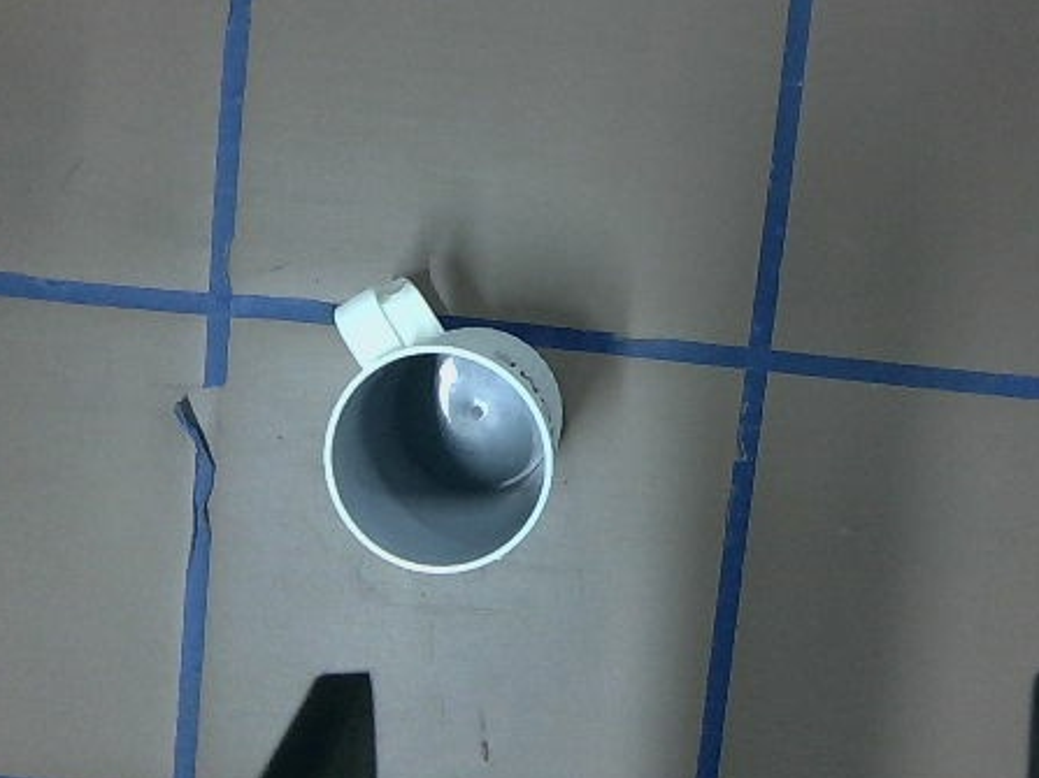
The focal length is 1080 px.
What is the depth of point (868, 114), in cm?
46.6
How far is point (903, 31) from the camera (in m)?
0.46
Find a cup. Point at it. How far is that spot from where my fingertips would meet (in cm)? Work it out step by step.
Where the fingertips would meet: at (694, 699), depth ≈ 16.0 cm
Cup: at (447, 423), depth ≈ 48.0 cm
Ahead = object depth − fingertip depth = 48.0 − 16.0 = 32.0 cm
Right of the fingertips ≈ -8.5 cm
Down from the fingertips ≈ -0.8 cm
Straight-line distance = √(ahead² + right² + down²) = √(32.0² + (-8.5)² + (-0.8)²) = 33.1 cm
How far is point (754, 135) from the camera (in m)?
0.47
